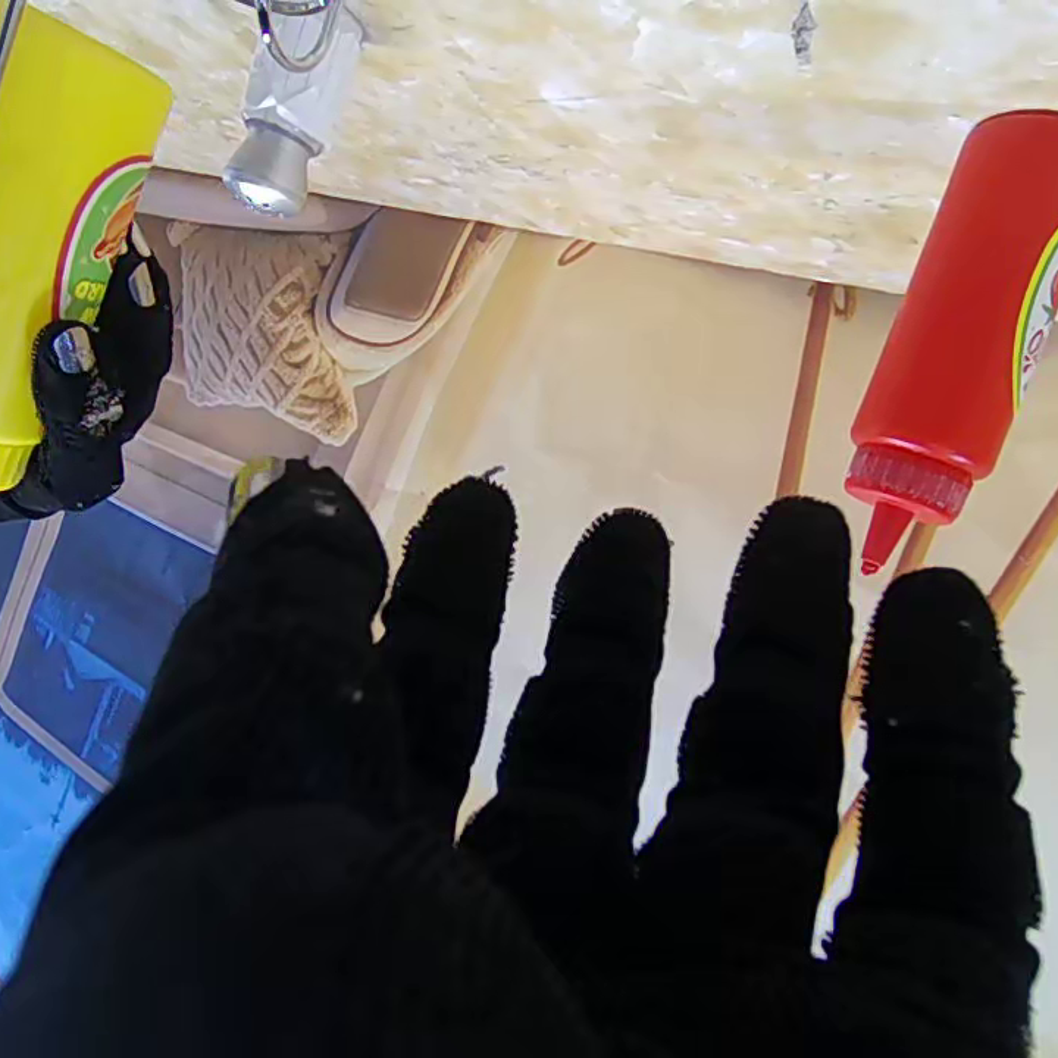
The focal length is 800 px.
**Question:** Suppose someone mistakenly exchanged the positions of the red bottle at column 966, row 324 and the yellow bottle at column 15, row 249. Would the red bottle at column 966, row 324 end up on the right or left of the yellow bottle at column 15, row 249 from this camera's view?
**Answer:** Left.

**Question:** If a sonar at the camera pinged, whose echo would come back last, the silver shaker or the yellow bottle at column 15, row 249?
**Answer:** The silver shaker.

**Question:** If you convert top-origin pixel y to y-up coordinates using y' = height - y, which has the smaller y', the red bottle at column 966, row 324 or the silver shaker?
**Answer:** The red bottle.

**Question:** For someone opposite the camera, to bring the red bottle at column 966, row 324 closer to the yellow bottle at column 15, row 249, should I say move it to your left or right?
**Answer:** Right.

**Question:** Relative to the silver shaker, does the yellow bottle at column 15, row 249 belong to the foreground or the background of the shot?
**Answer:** The foreground.

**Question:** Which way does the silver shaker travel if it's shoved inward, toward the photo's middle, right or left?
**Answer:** Right.

